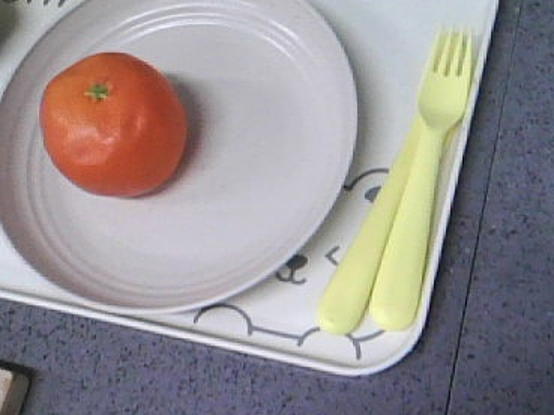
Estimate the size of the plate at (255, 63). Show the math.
Real span ≈ 20.2 cm
Edge pixels: (40, 273), (308, 5)
Span in the image = √((308 - 40)² + (273 - 5)²) = 379 px
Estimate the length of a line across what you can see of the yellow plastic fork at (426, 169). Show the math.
Real span ≈ 16.2 cm
Edge pixels: (388, 330), (459, 31)
Span in the image = √((459 - 388)² + (330 - 31)²) = 307 px
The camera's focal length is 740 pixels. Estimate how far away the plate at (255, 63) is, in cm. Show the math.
Distance from the camera = focal length × real span / span in the image = 740 × 20.2 / 379 = 39.4 cm
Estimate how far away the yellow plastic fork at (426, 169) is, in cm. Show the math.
Distance from the camera = focal length × real span / span in the image = 740 × 16.2 / 307 = 39.0 cm
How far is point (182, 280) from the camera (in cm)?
38.4
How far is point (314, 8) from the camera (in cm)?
39.6
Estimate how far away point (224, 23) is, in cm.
42.6
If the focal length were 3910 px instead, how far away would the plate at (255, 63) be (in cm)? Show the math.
Distance from the camera = focal length × real span / span in the image = 3910 × 20.2 / 379 = 208.4 cm
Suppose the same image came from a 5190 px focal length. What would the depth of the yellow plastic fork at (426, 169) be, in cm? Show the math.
Distance from the camera = focal length × real span / span in the image = 5190 × 16.2 / 307 = 273.9 cm
